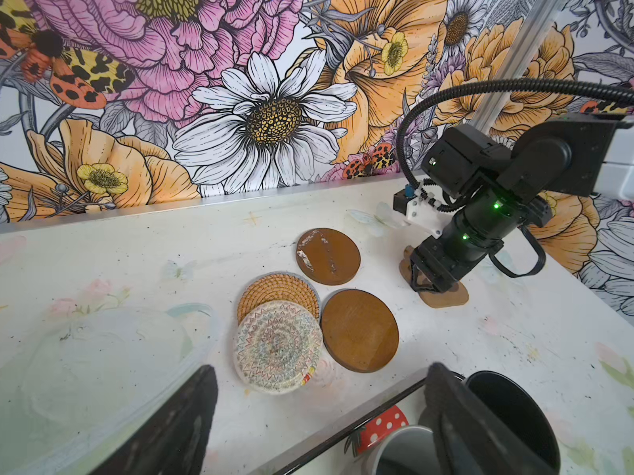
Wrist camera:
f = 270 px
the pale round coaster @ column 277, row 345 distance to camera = 330mm
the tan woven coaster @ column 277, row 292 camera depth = 383mm
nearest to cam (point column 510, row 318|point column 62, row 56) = Point column 62, row 56
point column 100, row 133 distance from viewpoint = 389mm
